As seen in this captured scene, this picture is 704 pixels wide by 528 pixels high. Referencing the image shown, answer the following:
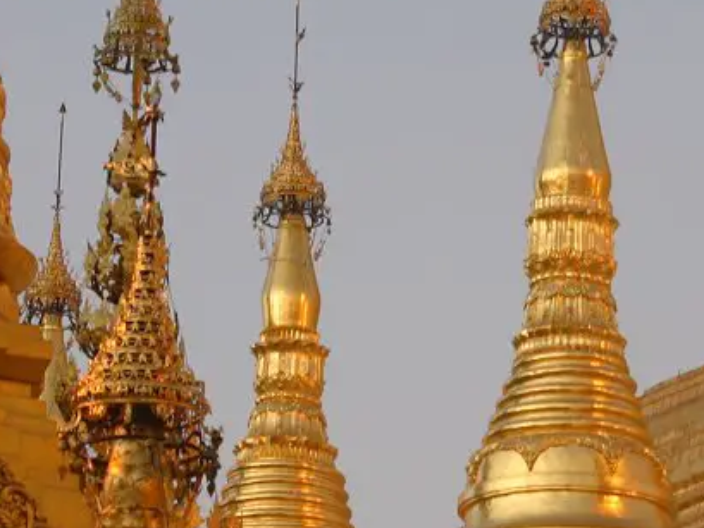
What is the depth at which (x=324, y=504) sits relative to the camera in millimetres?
28261

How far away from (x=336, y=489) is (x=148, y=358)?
1595cm

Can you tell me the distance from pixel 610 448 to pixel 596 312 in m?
1.13

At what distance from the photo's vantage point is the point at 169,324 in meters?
12.9

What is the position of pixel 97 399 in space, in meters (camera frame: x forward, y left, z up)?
(12.68, 0.89, -0.48)

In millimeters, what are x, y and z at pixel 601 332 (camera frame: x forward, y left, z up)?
(25197, -1744, -481)

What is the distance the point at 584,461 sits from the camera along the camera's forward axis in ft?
80.4

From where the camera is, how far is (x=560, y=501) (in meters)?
24.4

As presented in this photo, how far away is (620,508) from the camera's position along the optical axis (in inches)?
962

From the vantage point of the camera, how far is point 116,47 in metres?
20.4

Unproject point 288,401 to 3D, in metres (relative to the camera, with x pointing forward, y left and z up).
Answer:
(28.92, 0.51, -1.10)

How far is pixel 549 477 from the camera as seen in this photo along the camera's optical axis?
24.5 metres

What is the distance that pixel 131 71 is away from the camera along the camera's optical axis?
708 inches

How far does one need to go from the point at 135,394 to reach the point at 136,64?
4550 mm

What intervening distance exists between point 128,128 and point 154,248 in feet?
2.59

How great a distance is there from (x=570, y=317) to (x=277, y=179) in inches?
203

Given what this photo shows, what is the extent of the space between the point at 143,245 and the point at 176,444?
881 millimetres

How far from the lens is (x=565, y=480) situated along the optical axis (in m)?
24.4
